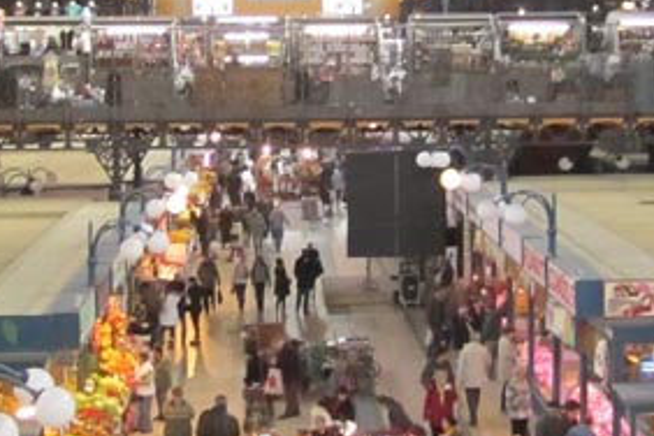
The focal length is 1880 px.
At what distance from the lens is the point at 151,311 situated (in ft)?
89.5

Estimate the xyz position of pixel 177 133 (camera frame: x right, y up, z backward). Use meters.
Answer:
(-2.81, 1.59, -35.40)

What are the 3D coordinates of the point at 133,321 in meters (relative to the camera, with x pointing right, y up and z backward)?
(-2.82, -1.50, -27.35)

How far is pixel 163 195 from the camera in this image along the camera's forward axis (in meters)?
26.1

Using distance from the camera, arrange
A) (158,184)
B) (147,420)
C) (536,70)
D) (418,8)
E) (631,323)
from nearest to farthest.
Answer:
(631,323), (147,420), (158,184), (536,70), (418,8)

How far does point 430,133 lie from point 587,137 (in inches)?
118

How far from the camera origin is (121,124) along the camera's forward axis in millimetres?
34622

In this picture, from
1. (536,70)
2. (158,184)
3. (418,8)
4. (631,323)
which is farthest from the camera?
(418,8)

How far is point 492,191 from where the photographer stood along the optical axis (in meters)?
29.6

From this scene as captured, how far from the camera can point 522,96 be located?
35.0 m

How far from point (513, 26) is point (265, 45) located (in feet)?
16.4

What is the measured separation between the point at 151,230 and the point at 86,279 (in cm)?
330

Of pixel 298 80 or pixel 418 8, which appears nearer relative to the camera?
pixel 298 80

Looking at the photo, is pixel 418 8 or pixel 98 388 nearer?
pixel 98 388

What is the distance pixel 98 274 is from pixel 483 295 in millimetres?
8781

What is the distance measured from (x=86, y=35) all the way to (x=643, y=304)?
19.8 meters

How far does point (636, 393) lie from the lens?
1734 centimetres

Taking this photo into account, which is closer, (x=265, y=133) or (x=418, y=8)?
(x=265, y=133)

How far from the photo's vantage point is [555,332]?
20792 millimetres

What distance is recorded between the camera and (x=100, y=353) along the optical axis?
861 inches

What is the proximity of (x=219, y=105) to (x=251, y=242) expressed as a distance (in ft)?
10.3

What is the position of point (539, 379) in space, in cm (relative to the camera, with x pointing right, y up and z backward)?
(260, -198, -2302)

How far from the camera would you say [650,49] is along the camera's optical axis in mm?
36051
